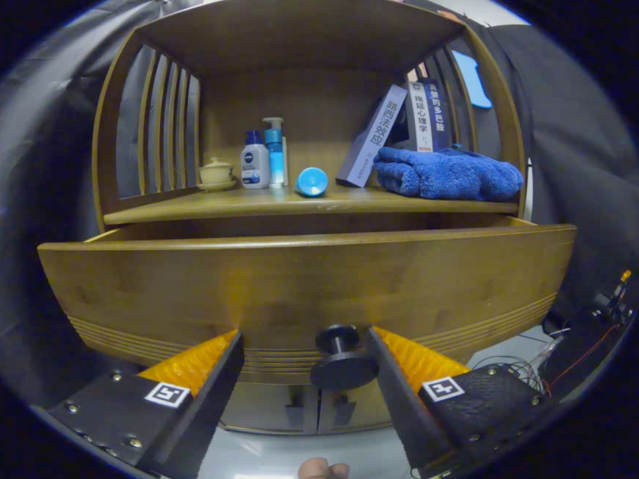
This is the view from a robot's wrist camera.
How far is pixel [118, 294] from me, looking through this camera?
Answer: Around 4.8 inches
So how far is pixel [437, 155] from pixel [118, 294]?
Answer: Around 13.1 inches
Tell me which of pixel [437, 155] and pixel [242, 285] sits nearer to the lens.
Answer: Pixel [242, 285]
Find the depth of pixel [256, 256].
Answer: Around 4.9 inches
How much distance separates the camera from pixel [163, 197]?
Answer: Around 13.8 inches
